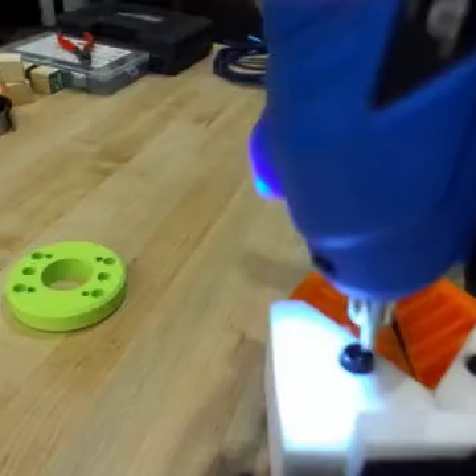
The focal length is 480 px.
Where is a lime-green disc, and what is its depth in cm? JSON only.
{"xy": [65, 283], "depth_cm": 39.0}
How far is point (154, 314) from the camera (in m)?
0.376
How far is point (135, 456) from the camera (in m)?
0.285
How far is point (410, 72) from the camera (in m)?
0.067
